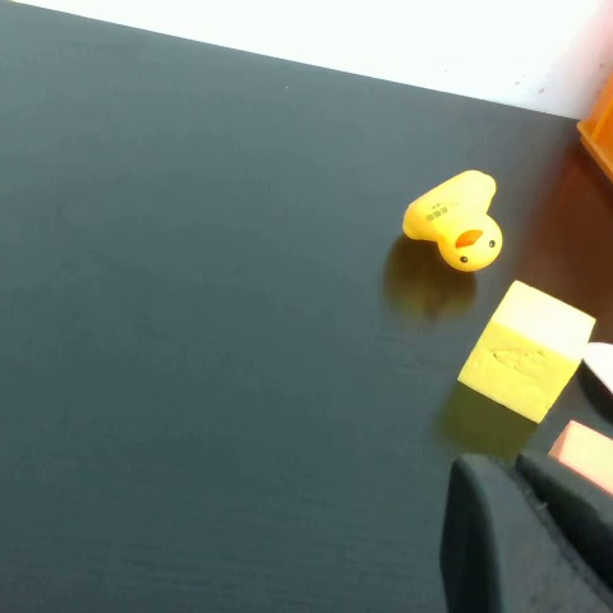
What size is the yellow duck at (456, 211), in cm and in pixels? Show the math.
True size ≈ 4.4 cm
Edge pixels: (427, 191), (502, 243)
Size in pixels = √((502 - 427)² + (243 - 191)²) = 91 px
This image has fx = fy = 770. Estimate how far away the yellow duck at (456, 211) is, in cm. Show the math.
Distance from the camera = focal length · true size / size in pixels = 770 · 4.4 / 91 = 37.2 cm
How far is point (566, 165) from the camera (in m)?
0.520
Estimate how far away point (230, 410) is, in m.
0.295
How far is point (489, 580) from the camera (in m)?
0.080
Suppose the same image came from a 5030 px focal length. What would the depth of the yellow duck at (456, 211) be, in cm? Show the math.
Distance from the camera = focal length · true size / size in pixels = 5030 · 4.4 / 91 = 243.2 cm
